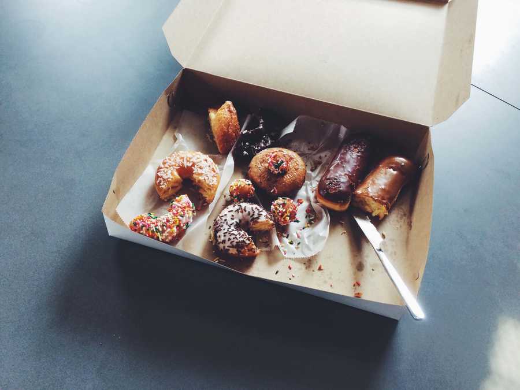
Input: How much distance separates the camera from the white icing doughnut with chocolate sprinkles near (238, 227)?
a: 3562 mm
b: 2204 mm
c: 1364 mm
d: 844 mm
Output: d
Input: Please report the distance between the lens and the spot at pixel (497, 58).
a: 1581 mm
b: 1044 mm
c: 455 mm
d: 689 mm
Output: b
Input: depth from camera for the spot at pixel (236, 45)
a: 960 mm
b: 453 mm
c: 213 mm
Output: a
